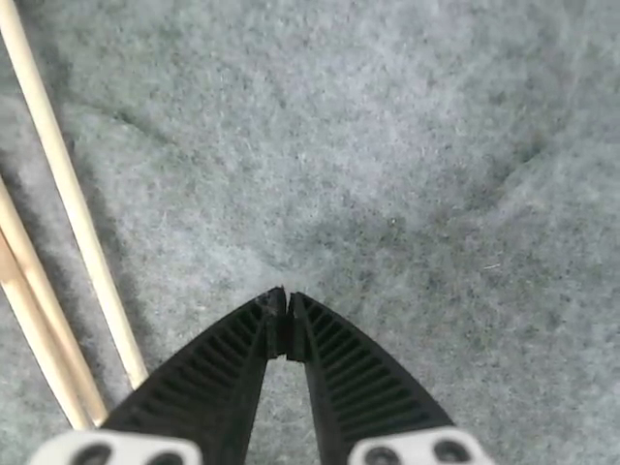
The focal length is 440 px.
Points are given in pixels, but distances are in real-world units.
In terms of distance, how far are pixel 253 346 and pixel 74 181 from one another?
0.257 ft

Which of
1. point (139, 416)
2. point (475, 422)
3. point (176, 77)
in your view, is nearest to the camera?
point (139, 416)

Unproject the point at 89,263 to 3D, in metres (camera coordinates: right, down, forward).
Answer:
(-0.071, 0.010, 0.136)

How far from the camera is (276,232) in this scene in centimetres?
14.3

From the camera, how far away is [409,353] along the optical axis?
0.496ft

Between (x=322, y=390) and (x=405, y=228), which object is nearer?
(x=322, y=390)

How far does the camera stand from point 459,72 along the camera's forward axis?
0.463ft

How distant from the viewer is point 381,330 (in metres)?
0.149

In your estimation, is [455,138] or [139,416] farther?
[455,138]

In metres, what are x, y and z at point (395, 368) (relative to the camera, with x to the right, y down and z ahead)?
(0.017, 0.030, 0.098)

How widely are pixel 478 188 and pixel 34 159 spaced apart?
0.463 ft

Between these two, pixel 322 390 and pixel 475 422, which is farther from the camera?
pixel 475 422

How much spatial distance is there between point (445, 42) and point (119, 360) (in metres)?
0.149

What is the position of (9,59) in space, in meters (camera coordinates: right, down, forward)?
(-0.094, -0.052, 0.131)

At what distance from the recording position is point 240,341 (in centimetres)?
10.6

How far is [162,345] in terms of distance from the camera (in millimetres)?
147

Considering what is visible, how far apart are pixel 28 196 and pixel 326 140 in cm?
9.5

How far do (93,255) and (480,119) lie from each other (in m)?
0.131

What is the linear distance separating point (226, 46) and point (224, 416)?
10.7 centimetres

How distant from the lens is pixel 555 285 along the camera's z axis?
0.151 metres

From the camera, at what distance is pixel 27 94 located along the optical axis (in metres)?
0.127

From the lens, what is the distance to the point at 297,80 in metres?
0.138

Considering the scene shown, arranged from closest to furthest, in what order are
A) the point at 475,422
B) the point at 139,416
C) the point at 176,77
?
the point at 139,416
the point at 176,77
the point at 475,422
